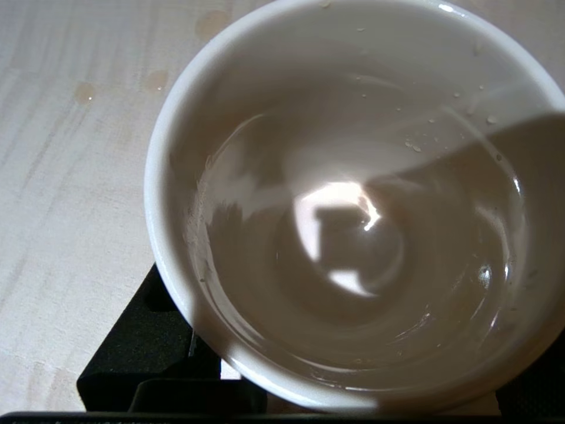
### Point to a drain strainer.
No drain strainer visible.

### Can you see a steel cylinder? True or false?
False.

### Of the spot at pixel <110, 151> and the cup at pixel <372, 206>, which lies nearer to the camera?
The cup at pixel <372, 206>.

